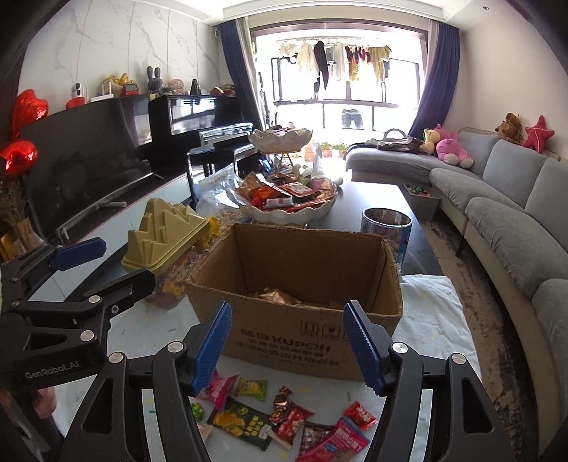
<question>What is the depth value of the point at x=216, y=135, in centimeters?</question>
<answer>~164.2 centimetres</answer>
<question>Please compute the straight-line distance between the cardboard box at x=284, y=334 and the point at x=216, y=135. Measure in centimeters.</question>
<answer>~185.8 centimetres</answer>
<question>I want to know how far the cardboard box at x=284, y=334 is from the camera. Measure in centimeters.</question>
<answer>~21.5 centimetres</answer>
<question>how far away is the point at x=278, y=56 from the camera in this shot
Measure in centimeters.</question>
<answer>~279.5 centimetres</answer>
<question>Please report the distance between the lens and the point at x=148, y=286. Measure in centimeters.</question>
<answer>~11.7 centimetres</answer>
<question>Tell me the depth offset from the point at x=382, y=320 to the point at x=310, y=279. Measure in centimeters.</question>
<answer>~18.0 centimetres</answer>
